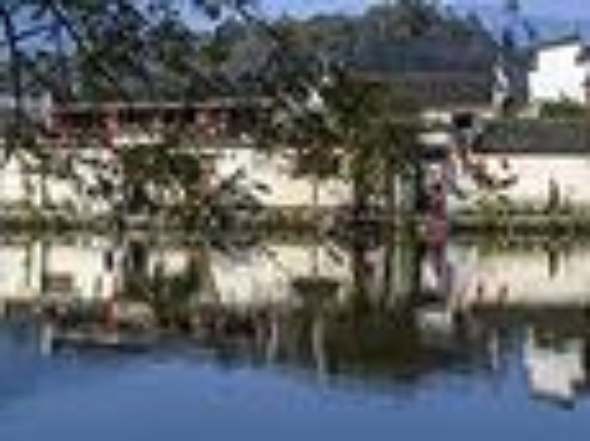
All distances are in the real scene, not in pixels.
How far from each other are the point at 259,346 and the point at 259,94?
1818cm

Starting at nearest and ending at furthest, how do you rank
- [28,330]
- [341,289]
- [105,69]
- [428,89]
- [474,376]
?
[105,69] → [474,376] → [28,330] → [341,289] → [428,89]

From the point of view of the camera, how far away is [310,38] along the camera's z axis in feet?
13.4

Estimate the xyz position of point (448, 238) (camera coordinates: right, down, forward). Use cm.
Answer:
(216, 25, 4792)

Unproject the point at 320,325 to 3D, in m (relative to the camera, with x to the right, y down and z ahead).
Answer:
(0.19, 0.76, 24.77)

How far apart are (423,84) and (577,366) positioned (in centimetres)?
3474

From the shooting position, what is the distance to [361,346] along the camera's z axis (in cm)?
2247

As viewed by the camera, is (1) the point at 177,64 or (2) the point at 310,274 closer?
(1) the point at 177,64

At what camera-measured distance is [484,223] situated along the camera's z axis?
50.4 metres

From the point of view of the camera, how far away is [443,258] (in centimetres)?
3999

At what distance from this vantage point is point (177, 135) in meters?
4.09

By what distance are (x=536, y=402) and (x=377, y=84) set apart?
45.9 ft

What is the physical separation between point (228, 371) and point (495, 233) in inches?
1175

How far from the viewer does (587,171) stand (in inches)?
2069

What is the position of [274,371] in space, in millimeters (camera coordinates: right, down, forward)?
(-118, 882, 19978)

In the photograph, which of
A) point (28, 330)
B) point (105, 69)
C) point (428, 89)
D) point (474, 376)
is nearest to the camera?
point (105, 69)

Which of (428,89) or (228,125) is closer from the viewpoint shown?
(228,125)

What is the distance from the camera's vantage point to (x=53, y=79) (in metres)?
3.86

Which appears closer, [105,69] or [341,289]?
[105,69]

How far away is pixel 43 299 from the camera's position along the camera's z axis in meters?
30.5

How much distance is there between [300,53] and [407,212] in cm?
4409

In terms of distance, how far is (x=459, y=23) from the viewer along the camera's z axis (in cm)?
485

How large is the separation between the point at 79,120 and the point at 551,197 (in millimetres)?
48122
